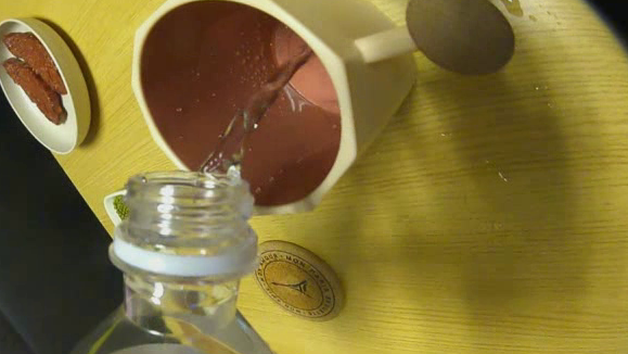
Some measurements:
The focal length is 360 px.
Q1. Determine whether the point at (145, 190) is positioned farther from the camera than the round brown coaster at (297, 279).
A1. no

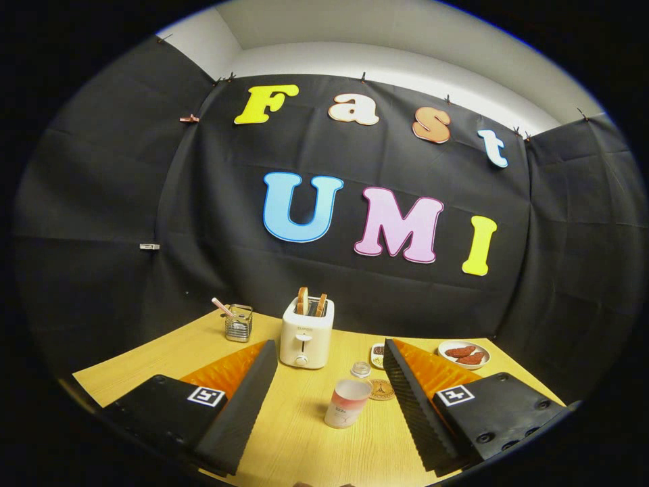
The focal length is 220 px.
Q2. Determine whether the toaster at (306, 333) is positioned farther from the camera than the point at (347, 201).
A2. no

